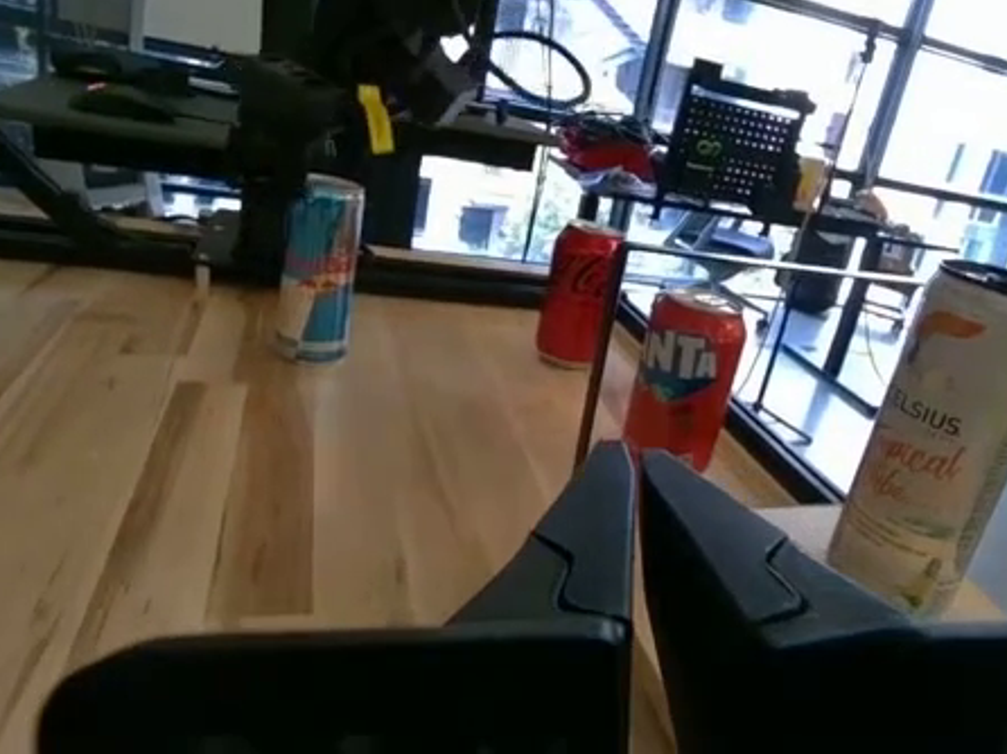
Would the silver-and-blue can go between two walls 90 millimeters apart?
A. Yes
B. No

A. Yes

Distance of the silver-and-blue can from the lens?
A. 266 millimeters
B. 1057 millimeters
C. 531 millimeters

C. 531 millimeters

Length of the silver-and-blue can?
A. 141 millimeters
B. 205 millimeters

A. 141 millimeters

